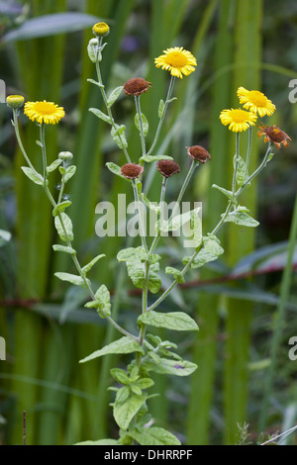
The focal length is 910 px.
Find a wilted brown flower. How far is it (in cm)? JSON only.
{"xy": [274, 136], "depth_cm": 48.2}
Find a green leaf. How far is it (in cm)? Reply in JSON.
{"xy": [116, 348], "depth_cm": 50.1}
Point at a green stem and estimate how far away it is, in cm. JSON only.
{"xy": [221, 221], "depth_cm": 48.1}
